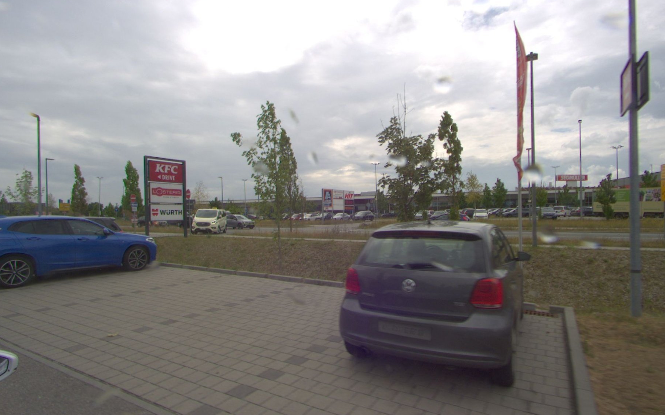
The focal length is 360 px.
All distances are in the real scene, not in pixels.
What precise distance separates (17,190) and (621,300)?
38.2m

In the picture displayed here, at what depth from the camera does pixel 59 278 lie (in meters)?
8.98

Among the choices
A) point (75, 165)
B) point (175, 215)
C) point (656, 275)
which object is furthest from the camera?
point (75, 165)

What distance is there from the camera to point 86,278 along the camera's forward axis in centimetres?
886

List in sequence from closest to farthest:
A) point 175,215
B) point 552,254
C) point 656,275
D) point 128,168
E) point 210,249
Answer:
point 656,275
point 552,254
point 210,249
point 175,215
point 128,168

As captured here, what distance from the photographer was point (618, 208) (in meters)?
39.9

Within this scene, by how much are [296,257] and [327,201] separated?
3028 cm

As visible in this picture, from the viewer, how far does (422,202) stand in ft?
36.9

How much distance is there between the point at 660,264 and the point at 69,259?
1675 centimetres

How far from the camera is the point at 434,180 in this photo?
10.7 m

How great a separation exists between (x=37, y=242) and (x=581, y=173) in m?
45.6

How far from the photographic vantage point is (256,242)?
1907 centimetres

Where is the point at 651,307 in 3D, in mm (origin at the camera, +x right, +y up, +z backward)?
(8772, -2623, -9716)

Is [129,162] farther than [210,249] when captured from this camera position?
Yes

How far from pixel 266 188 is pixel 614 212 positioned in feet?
128

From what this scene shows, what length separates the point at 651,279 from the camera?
1050 cm

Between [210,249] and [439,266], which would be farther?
[210,249]

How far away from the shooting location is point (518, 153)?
9.60 m

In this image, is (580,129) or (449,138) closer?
(449,138)

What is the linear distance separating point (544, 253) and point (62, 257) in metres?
14.6

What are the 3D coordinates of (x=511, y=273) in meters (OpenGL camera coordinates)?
(1.72, -0.61, -3.43)

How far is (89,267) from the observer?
30.1 feet

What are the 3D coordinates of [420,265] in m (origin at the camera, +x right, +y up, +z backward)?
(0.83, -0.52, -3.38)
